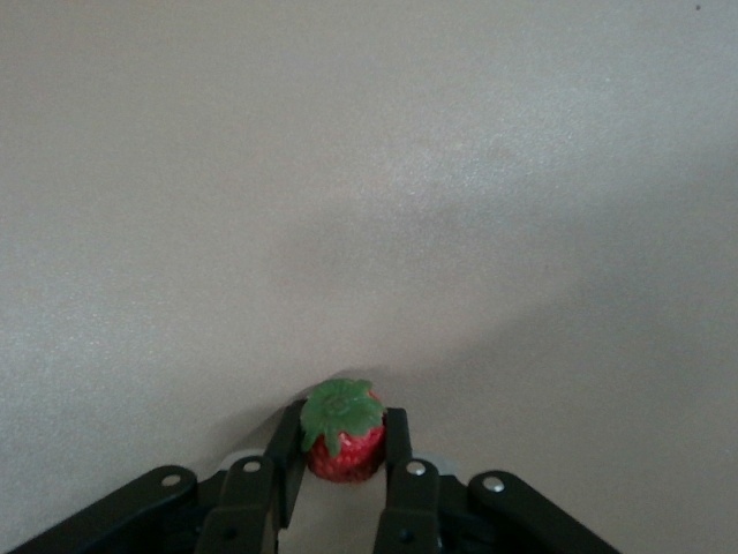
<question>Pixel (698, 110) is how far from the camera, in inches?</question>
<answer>7.3 inches.</answer>
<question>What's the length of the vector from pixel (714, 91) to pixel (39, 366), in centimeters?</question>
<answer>27.8 centimeters.</answer>
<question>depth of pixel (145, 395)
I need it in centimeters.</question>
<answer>14.9 centimeters.</answer>
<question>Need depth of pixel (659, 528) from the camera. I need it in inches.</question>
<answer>6.9 inches.</answer>
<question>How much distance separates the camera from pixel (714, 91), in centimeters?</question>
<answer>18.7 centimeters.</answer>
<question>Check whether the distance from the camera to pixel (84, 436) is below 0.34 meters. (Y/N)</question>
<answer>Y.</answer>
